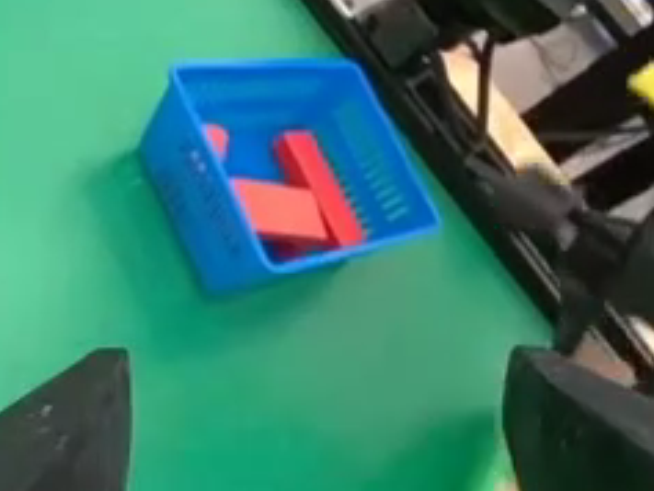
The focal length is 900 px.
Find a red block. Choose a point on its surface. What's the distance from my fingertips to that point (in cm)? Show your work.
Where the fingertips would meet: pixel (319, 404), depth ≈ 11.0 cm
Red block: pixel (299, 155), depth ≈ 50.6 cm
Ahead = object depth - fingertip depth = 50.6 - 11.0 = 39.6 cm
Right of the fingertips ≈ 2.5 cm
Down from the fingertips ≈ -7.1 cm
Distance = √(ahead² + right² + down²) = √(39.6² + 2.5² + (-7.1)²) = 40.3 cm
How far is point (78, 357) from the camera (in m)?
0.379
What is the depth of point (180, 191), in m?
0.438
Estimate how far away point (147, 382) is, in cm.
39.6
